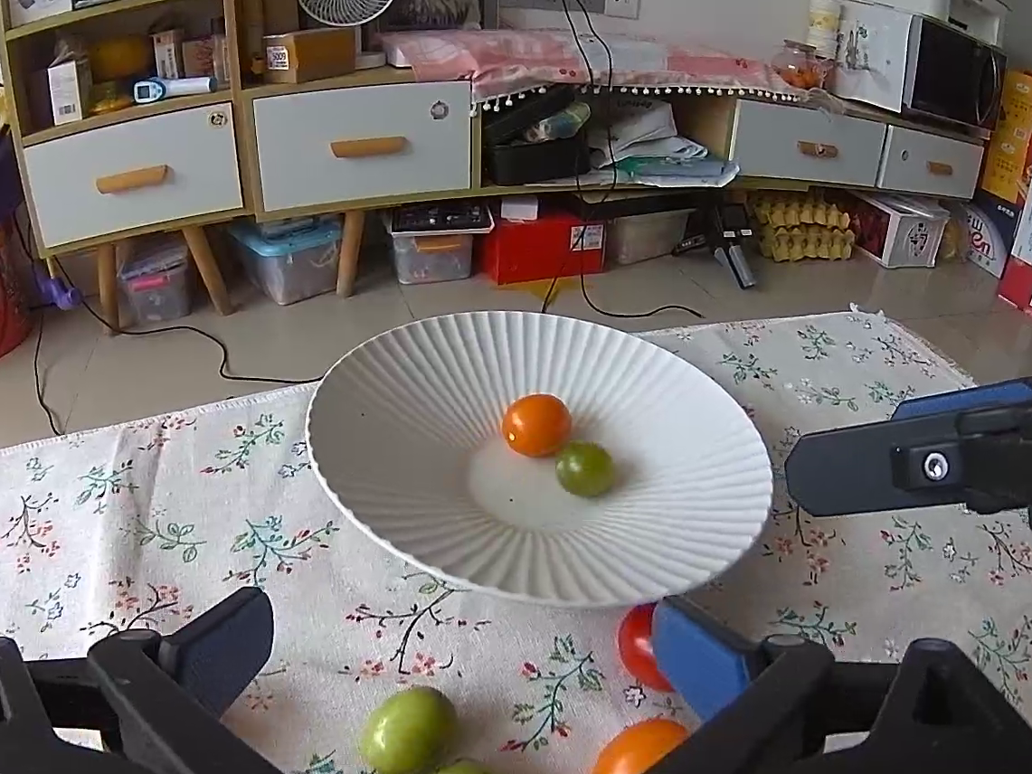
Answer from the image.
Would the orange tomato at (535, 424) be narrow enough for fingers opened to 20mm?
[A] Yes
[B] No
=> [B] No
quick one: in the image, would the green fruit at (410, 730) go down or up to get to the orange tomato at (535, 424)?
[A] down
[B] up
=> [B] up
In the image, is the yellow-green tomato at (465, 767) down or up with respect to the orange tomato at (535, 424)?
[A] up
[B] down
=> [B] down
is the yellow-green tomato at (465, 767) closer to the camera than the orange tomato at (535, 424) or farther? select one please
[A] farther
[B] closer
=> [B] closer
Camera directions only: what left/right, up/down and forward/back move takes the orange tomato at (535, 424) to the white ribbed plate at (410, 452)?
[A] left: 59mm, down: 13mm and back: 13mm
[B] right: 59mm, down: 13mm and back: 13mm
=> [A] left: 59mm, down: 13mm and back: 13mm
